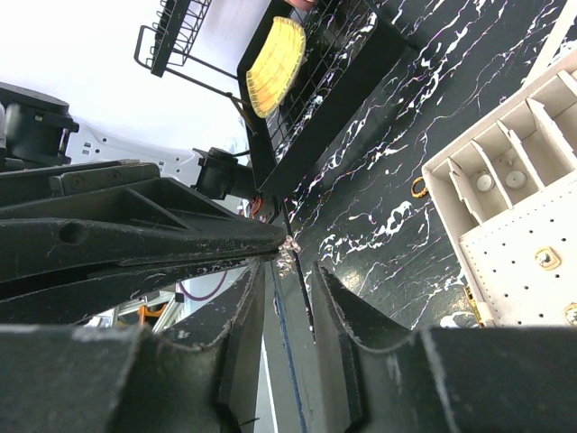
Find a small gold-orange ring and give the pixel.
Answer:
[419,187]

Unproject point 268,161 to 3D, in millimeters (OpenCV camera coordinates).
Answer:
(-43, -105, 638)

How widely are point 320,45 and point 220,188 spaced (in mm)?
314

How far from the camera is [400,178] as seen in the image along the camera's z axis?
403 millimetres

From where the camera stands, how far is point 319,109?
1.476ft

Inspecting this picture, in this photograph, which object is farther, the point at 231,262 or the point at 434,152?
the point at 434,152

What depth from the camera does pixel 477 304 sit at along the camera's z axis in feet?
0.70

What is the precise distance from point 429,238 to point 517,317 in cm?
15.9

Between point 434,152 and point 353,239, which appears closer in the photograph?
point 434,152

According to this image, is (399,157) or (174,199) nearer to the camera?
(174,199)

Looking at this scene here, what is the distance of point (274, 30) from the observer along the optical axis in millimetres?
677

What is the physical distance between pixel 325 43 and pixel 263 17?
0.19 meters

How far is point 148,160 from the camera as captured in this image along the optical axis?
543 mm

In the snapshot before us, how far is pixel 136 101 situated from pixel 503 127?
32.91 inches

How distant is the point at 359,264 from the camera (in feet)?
1.41

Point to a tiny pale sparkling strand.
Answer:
[288,253]

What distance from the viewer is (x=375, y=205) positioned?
1.405 ft

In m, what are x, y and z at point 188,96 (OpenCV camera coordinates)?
(-0.254, -0.305, 0.864)

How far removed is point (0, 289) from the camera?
130 mm
